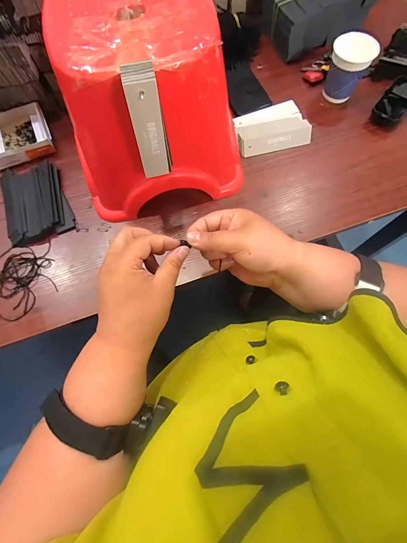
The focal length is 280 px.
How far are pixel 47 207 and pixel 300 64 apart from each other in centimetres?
57.9

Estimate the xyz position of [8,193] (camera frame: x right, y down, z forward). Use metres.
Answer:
(-0.337, -0.135, 0.490)

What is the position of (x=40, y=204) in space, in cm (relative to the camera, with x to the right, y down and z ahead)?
(-27.4, -11.2, 47.5)

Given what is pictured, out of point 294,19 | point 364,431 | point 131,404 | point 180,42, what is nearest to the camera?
point 364,431

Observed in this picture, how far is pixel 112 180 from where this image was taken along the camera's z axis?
0.423 m

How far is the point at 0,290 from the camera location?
44.4cm

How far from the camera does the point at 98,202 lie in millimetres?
480

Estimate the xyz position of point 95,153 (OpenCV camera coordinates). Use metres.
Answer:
(-0.150, -0.163, 0.391)

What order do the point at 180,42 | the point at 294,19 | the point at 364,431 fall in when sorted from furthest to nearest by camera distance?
the point at 294,19, the point at 180,42, the point at 364,431

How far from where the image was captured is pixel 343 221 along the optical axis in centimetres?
47.3

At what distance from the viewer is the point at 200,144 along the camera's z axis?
0.401 m

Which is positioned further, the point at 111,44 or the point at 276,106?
the point at 276,106

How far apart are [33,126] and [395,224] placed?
0.968 m

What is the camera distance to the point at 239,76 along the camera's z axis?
634 millimetres

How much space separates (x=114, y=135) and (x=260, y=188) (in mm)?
259

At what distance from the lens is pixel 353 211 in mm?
476

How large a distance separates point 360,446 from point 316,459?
0.025 metres

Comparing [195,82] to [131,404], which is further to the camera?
[195,82]

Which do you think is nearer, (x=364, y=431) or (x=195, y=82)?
(x=364, y=431)

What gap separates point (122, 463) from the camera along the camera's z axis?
26.2cm

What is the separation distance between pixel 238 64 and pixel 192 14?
35.8 cm

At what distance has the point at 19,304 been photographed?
440 millimetres

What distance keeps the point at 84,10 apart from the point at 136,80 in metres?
0.162
